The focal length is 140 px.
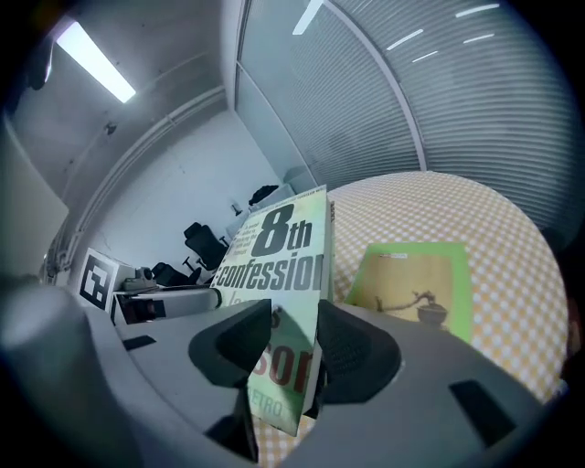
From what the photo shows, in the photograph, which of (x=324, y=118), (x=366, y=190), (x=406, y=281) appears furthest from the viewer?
(x=324, y=118)

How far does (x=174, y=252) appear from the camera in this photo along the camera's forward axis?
2.196 metres

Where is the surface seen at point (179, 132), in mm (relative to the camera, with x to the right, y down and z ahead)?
(-2089, -1876, 1764)

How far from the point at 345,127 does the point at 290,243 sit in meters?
0.961

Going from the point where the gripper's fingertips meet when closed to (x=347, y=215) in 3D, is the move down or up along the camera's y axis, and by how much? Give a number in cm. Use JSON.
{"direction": "up", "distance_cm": 11.5}

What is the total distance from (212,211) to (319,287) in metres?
2.721

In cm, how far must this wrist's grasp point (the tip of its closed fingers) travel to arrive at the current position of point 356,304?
11.8

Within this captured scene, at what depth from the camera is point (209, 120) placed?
188.8 centimetres

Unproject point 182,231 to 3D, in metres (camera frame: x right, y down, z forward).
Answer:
(-2.080, -0.046, 2.193)

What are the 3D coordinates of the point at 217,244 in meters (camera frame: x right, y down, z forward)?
(-1.401, 0.190, 2.355)

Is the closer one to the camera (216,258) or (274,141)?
(274,141)

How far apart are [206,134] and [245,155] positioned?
0.859 meters

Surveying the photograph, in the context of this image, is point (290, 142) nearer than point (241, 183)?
Yes

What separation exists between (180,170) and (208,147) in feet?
2.155

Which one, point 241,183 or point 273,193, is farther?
point 241,183

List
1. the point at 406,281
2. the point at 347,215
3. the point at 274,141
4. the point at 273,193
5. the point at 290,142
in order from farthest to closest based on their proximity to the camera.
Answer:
1. the point at 273,193
2. the point at 274,141
3. the point at 290,142
4. the point at 347,215
5. the point at 406,281

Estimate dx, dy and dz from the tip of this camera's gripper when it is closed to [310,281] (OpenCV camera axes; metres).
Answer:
(0.020, -0.015, 0.000)

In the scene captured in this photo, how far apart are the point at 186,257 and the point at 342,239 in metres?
2.982

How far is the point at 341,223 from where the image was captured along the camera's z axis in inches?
16.32

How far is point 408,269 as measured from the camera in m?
0.158

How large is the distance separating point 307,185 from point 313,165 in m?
0.375

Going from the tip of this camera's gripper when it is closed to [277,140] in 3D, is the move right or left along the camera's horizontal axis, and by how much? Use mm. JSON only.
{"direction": "left", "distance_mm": 191}

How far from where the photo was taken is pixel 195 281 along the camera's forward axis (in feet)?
6.739

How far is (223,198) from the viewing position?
233.2 centimetres

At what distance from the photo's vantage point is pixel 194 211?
2203mm

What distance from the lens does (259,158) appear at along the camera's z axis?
2.296m

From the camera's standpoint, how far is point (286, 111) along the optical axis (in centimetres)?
101.4
